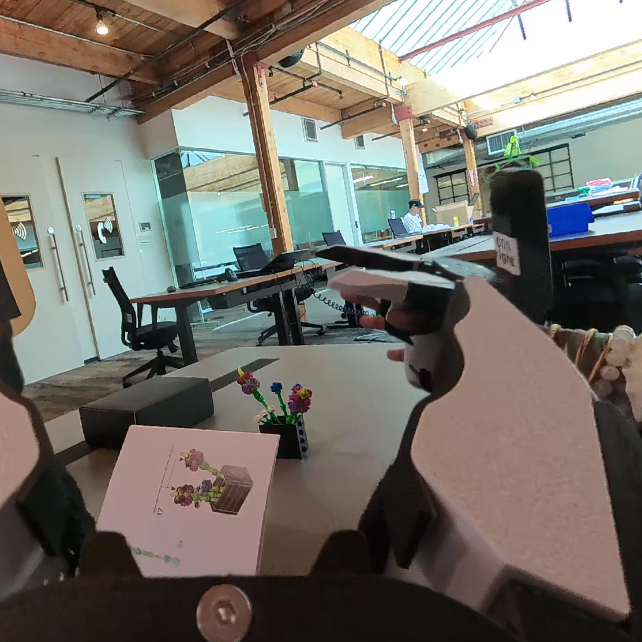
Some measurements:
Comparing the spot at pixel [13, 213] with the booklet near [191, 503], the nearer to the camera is the booklet near [191, 503].
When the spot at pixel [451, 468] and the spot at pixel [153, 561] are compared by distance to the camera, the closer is the spot at pixel [451, 468].
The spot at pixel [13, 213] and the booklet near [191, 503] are 514.7 cm apart.
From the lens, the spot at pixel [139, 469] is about 28.9 cm away.
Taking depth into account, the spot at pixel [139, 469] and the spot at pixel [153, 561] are 5.6 cm apart.
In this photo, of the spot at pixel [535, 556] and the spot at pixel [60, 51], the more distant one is the spot at pixel [60, 51].
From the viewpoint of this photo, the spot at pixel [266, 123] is 481.0 cm away.
